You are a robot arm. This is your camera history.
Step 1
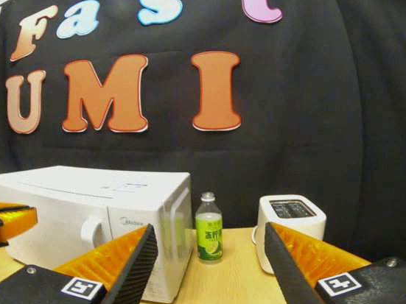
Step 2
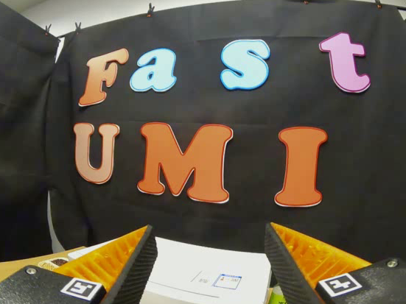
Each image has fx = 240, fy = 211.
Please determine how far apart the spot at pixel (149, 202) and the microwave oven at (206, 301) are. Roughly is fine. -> around 56 cm
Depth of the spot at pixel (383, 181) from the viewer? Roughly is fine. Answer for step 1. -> around 61 cm
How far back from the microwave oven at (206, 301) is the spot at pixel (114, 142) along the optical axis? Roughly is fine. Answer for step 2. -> around 58 cm
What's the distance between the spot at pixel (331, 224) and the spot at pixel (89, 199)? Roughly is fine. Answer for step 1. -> around 79 cm
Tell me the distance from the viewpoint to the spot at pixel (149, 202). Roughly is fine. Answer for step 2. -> around 86 cm
